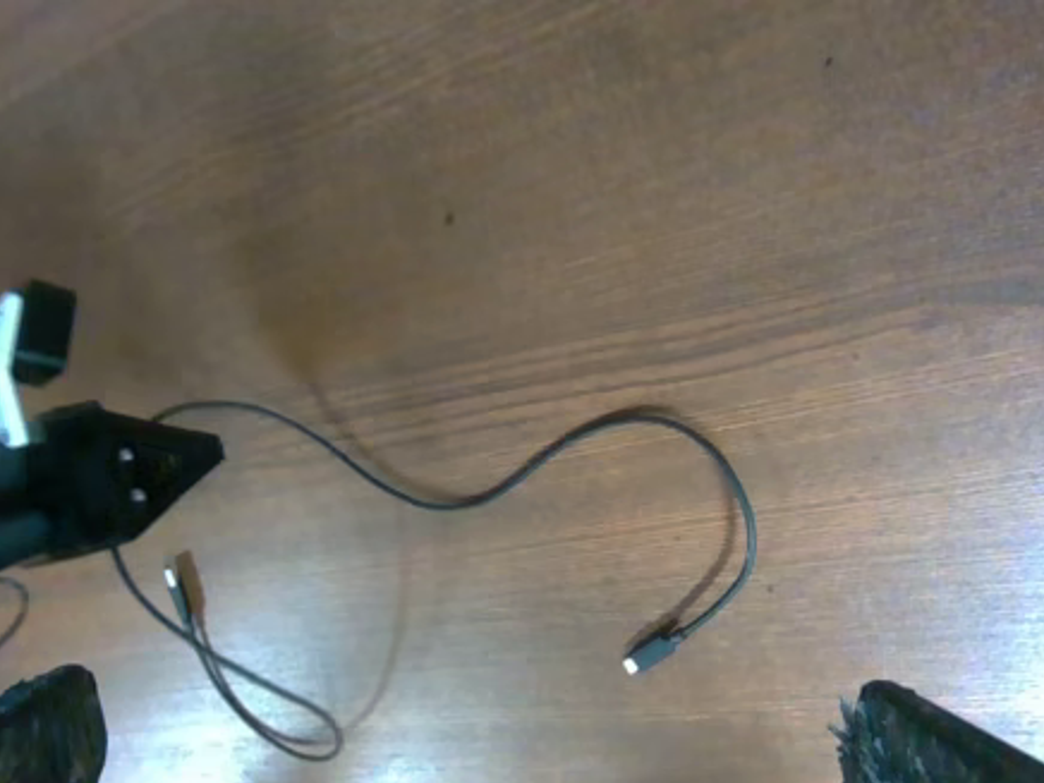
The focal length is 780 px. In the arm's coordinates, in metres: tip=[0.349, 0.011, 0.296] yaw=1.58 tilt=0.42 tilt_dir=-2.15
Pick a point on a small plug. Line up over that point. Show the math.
Small plug: pixel (650, 650)
Spot straight below the gripper: (706, 386)
Offset right in the image ≈ -0.019 m
Offset up in the image ≈ -0.141 m
Image right, in the arm's axes = (cos(yaw), sin(yaw)) = (cos(1.58), sin(1.58)) = (-0.009, 1.000)
Image up, in the arm's axes = (-sin(yaw), cos(yaw)) = (-1.000, -0.009)
Move = offset right × image right + offset up × image up = -0.019 × (-0.009, 1.000) + (-0.141) × (-1.000, -0.009) = (0.141, -0.018) m
Target = tip + move = (0.349, 0.011) + (0.141, -0.018) = (0.490, -0.007) m
Length of the move = √(0.141² + (-0.018)²) = 0.142 m
Lined up already (within 0.02 m)? 0.142 ≥ 0.02, so no
